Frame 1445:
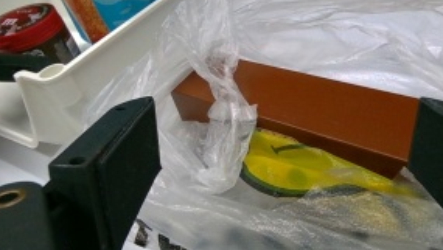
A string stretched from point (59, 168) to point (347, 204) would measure 12.4 cm.
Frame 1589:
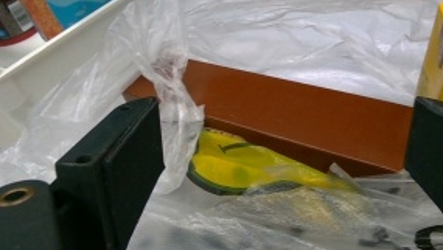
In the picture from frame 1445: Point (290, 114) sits 19.4 cm from the camera.
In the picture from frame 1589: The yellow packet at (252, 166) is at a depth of 18.1 cm.
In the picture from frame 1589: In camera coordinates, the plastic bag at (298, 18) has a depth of 26.8 cm.
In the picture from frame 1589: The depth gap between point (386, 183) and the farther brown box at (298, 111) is 3.7 cm.
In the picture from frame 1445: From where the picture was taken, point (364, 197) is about 14.8 cm away.
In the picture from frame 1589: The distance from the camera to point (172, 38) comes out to 22.4 cm.
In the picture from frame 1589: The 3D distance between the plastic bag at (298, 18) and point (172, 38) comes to 10.9 cm.
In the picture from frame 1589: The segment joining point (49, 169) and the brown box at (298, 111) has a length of 13.6 cm.
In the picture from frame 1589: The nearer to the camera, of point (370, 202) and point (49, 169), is point (370, 202).
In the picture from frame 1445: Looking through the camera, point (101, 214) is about 7.1 cm away.
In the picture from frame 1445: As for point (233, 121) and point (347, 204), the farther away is point (233, 121).
